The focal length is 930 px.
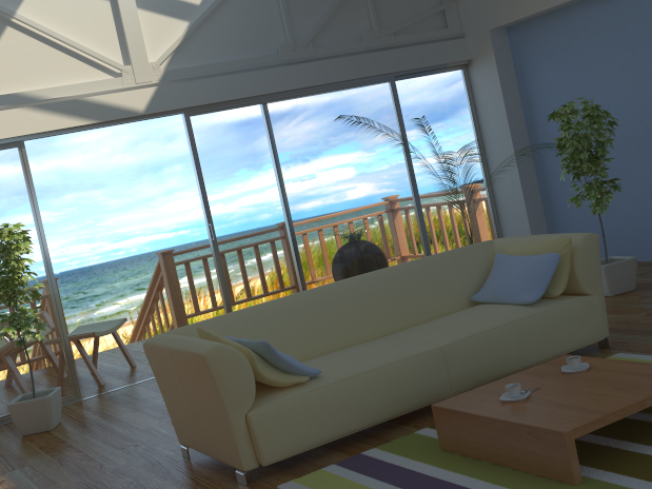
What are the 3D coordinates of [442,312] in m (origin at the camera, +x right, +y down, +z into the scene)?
(0.67, 0.39, 5.44)

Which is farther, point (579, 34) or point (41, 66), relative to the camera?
point (579, 34)

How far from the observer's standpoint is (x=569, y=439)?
3.41 m

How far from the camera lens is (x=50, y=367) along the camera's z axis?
22.4ft

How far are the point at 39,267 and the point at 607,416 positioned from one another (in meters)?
4.59

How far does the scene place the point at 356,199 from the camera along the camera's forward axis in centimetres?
813

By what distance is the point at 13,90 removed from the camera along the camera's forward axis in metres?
6.73

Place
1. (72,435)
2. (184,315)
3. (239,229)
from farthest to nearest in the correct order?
(184,315), (239,229), (72,435)

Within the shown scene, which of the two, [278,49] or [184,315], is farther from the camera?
[184,315]

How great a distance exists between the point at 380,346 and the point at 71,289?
947 cm

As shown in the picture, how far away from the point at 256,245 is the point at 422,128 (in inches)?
79.9

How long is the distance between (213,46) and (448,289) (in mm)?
3214

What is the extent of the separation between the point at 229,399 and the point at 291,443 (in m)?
0.35

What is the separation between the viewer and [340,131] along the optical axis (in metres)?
8.07

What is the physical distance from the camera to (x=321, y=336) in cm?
505

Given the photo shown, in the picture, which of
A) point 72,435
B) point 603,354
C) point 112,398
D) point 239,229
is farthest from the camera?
point 239,229

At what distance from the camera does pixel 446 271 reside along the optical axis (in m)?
5.55

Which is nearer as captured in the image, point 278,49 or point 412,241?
point 278,49

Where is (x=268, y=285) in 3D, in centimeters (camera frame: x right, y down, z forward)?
(-48, 33, 768)

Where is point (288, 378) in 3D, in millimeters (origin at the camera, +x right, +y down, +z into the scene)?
(-175, 615, 4301)

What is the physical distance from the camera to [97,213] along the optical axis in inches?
534

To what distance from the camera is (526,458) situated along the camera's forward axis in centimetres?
362

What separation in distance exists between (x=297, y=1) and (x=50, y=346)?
353 centimetres
